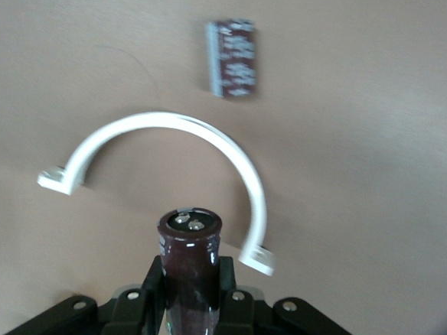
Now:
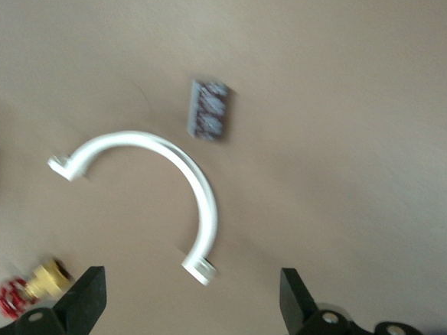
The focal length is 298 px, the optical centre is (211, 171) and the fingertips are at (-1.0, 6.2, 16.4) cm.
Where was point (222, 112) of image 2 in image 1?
[251, 54]
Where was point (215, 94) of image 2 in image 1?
[240, 32]
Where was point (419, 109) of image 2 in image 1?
out of view
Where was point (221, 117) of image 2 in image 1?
[251, 61]
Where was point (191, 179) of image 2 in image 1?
[229, 152]
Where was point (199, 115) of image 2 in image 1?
[225, 66]
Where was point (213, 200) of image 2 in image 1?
[256, 175]
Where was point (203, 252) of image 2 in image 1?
[258, 239]
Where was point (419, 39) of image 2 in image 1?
out of view
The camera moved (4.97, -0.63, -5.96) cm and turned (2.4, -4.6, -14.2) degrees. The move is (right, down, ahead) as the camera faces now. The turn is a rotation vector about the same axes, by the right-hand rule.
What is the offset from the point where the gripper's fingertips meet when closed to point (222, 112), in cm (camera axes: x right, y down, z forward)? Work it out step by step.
Match in image 1: (251, 54)
Lens distortion: small
With the camera's turn undone = (251, 54) rotated by (-2.4, 4.6, 14.2) degrees = (301, 82)
Shift in x = 301 - 222 = 79 px
Pixels from centre = 301 - 211 = 90 px
Depth = (focal length * move right - pixels from centre * move ahead) / shift = (298 * 4.97 - 90 * (-5.96)) / 79 = (1481.06 - (-536.4)) / 79 = 2017.46 / 79 = 25.5 cm
Right of the camera = (x - centre x) * depth / focal length = (222 - 211) * 25.5 / 298 = 0.9 cm
Down from the camera = (y - centre y) * depth / focal length = (112 - 171) * 25.5 / 298 = -5.0 cm
From the fingertips = (right, down, depth) - fingertips = (0.9, -5.0, 25.5) - (-1.0, 6.2, 16.4) = (1.9, -11.2, 9.1) cm
Between the fingers? no
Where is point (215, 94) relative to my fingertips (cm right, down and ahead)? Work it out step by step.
Match in image 1: (240, 32)
Lens distortion: small
With the camera's turn undone = (240, 32) rotated by (-2.4, 4.6, 14.2) degrees = (295, 59)
Shift in x = 295 - 215 = 80 px
Pixels from centre = 295 - 211 = 84 px
Depth = (focal length * move right - pixels from centre * move ahead) / shift = (298 * 4.97 - 84 * (-5.96)) / 80 = (1481.06 - (-500.64)) / 80 = 1981.7 / 80 = 24.8 cm
Right of the camera = (x - centre x) * depth / focal length = (215 - 211) * 24.8 / 298 = 0.3 cm
Down from the camera = (y - centre y) * depth / focal length = (94 - 171) * 24.8 / 298 = -6.4 cm
From the fingertips = (right, down, depth) - fingertips = (0.3, -6.4, 24.8) - (-1.0, 6.2, 16.4) = (1.3, -12.6, 8.4) cm
Between the fingers? no
